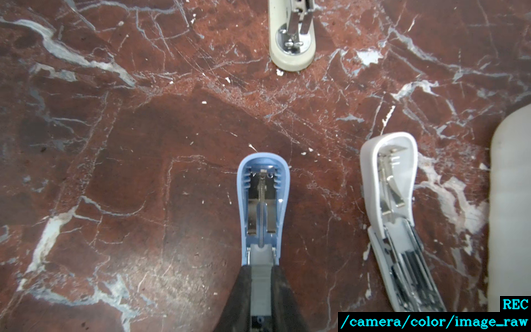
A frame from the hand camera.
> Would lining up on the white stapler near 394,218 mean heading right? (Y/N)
Y
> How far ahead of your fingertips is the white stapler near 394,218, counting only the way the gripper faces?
2.8 centimeters
